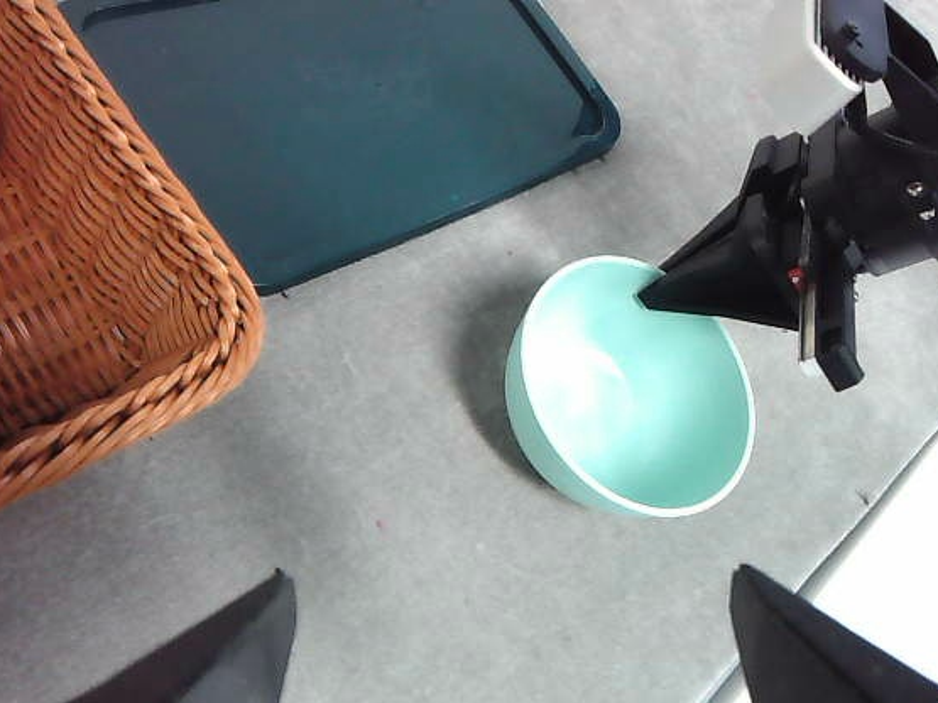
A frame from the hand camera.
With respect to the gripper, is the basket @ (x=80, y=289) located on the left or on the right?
left
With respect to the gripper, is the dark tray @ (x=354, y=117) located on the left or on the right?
left
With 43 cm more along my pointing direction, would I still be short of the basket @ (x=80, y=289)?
no
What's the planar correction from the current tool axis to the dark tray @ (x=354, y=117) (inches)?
3.3 in left / 2.8 in up
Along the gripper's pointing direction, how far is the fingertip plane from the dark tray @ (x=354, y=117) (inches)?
12.2 in
